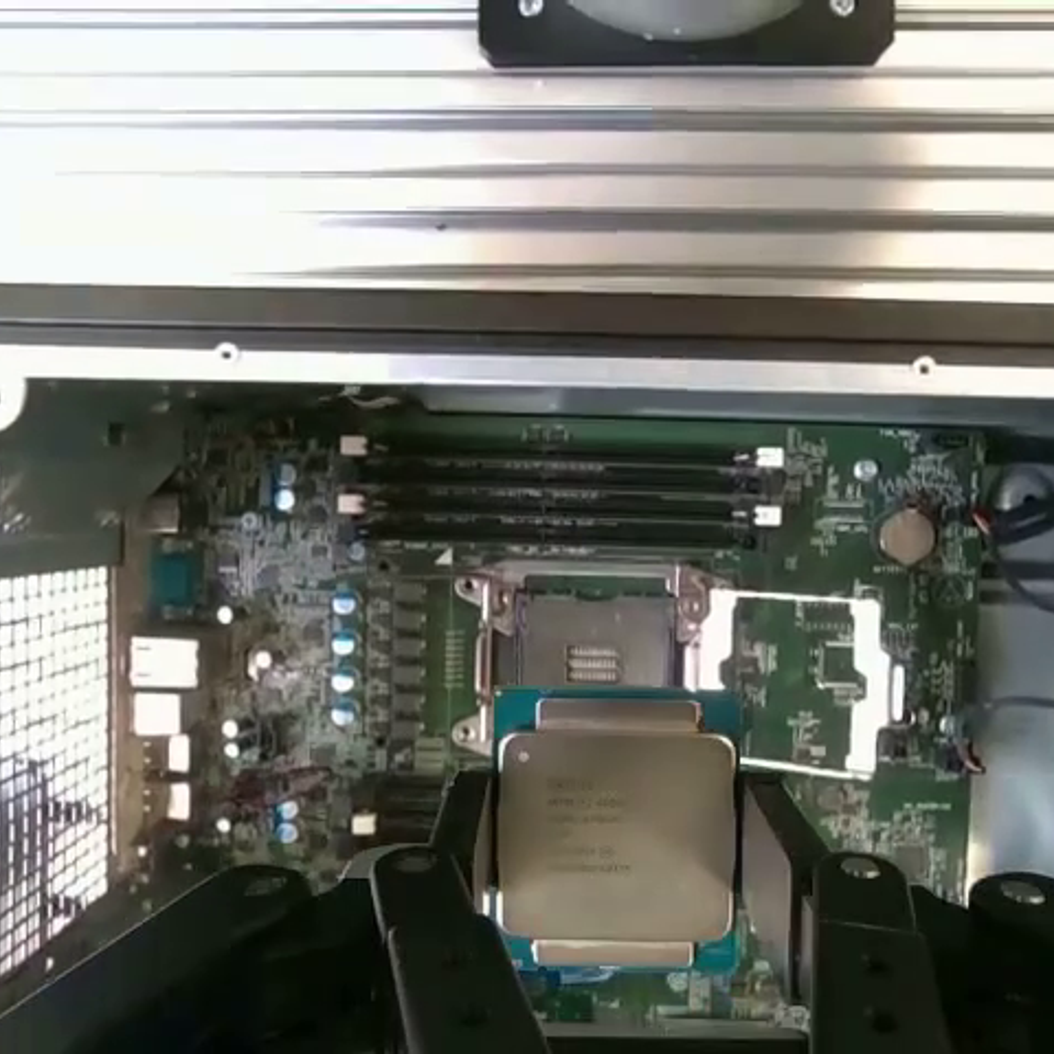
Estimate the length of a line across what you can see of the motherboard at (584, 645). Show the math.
Real size ≈ 28.4 cm
Opposite edges: (205, 639), (974, 653)
Size in pixels = sqrt((974 - 205)^2 + (653 - 639)^2) = 769 px
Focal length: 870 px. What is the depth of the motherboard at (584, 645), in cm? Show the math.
Depth = focal length * real size / size in pixels = 870 * 28.4 / 769 = 32.1 cm
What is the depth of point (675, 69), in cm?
16.5
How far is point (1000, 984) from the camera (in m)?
0.11
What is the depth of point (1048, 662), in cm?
33.9
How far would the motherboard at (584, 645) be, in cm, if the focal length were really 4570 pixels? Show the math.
Depth = focal length * real size / size in pixels = 4570 * 28.4 / 769 = 168.8 cm
